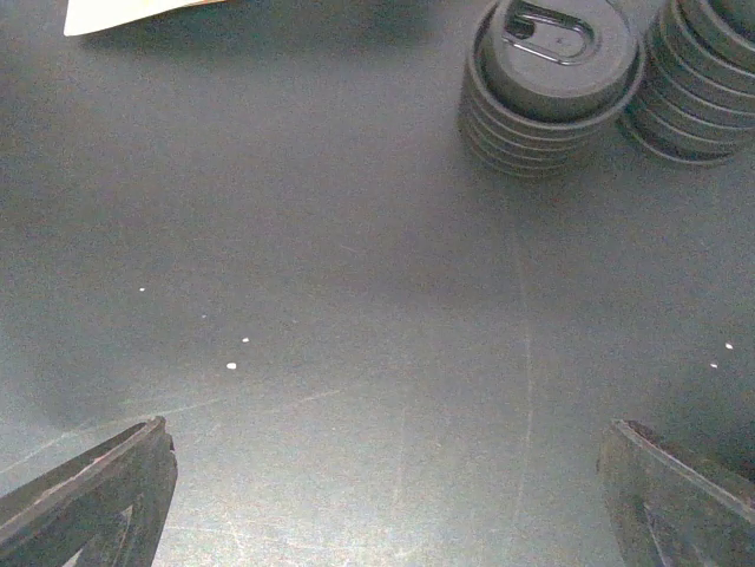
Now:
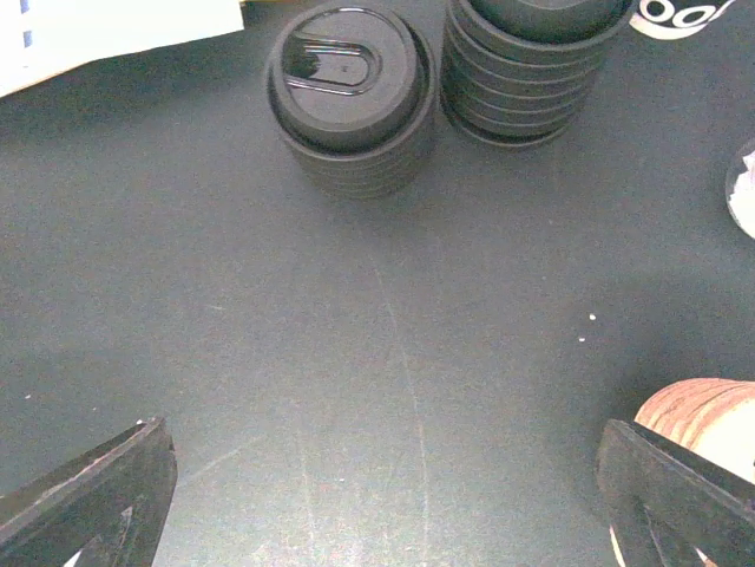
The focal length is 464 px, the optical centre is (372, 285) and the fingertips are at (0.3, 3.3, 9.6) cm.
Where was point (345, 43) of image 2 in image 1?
[569, 17]
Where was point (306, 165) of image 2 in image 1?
[484, 127]
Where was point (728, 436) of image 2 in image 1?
out of view
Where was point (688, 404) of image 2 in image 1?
out of view
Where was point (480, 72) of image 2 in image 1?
[692, 77]
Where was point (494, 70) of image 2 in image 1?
[713, 77]
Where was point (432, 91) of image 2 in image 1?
[636, 84]
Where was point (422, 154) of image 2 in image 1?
[593, 147]
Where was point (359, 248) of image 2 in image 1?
[503, 224]
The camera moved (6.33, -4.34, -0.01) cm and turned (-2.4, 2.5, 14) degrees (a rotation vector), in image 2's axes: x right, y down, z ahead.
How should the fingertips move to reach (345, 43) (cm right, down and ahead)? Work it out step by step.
Match in image 1: (569, 17)
Lens distortion: small
Corrected for the turn = (569, 17) rotated by (2.4, -2.5, -14) degrees = (477, -44)
Parallax in x = 477 - 345 = 132 px
Pixels from centre = 477 - 372 = 105 px
Depth = (focal length * move right - pixels from centre * move ahead) / parallax = (464 * 6.33 - 105 * (-0.01)) / 132 = (2937.12 - (-1.05)) / 132 = 2938.17 / 132 = 22.3 cm
Right of the camera = (x - centre x) * depth / focal length = (345 - 372) * 22.3 / 464 = -1.3 cm
Down from the camera = (y - centre y) * depth / focal length = (43 - 285) * 22.3 / 464 = -11.6 cm
Offset = (right, down, depth) - fingertips = (-1.3, -11.6, 22.3) - (0.3, 3.3, 9.6) = (-1.6, -14.9, 12.7) cm
Is that point where the fingertips would close? no
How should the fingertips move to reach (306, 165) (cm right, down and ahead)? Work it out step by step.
Match in image 1: (484, 127)
Lens distortion: small
Corrected for the turn = (484, 127) rotated by (2.4, -2.5, -14) degrees = (421, 86)
Parallax in x = 421 - 306 = 115 px
Pixels from centre = 421 - 372 = 49 px
Depth = (focal length * move right - pixels from centre * move ahead) / parallax = (464 * 6.33 - 49 * (-0.01)) / 115 = (2937.12 - (-0.49)) / 115 = 2937.61 / 115 = 25.5 cm
Right of the camera = (x - centre x) * depth / focal length = (306 - 372) * 25.5 / 464 = -3.6 cm
Down from the camera = (y - centre y) * depth / focal length = (165 - 285) * 25.5 / 464 = -6.6 cm
Offset = (right, down, depth) - fingertips = (-3.6, -6.6, 25.5) - (0.3, 3.3, 9.6) = (-3.9, -9.9, 15.9) cm
Is that point where the fingertips would close? no
